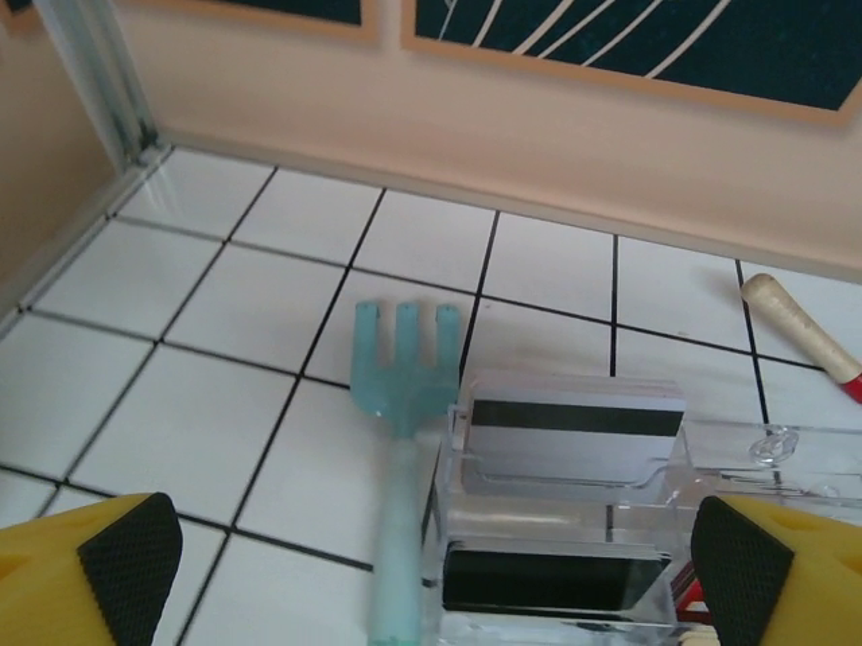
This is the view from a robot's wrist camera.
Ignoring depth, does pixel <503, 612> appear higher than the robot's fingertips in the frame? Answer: No.
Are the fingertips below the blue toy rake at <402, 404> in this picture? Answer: Yes.
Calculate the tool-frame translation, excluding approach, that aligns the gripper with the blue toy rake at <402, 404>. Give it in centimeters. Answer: Go 1.8 cm left and 10.5 cm down.
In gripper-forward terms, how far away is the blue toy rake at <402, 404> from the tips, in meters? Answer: Estimated 0.186 m.
